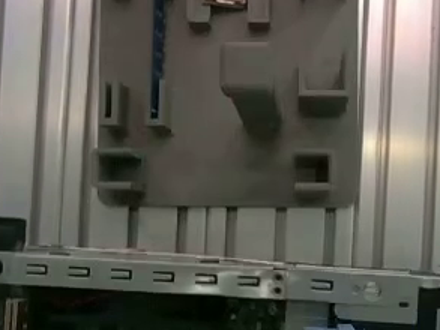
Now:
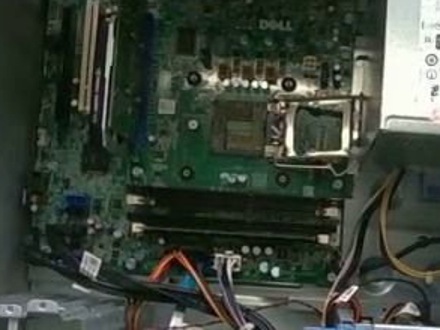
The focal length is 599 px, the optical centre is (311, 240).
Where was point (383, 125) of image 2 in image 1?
out of view
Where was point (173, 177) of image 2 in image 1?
out of view
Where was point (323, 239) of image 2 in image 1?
out of view
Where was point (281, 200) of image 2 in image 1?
out of view
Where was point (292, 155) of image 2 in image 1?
out of view
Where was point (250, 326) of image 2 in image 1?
out of view
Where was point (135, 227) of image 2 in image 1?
out of view
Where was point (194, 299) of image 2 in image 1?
out of view
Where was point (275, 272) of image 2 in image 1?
out of view
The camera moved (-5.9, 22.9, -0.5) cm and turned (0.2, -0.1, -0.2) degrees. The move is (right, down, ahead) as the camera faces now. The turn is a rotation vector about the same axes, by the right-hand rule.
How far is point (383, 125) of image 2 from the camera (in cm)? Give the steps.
Same point in image 1: out of view, so can't triangulate
Estimated depth ≈ 32.5 cm
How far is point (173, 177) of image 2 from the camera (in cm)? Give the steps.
Same point in image 1: out of view, so can't triangulate
Estimated depth ≈ 46.4 cm
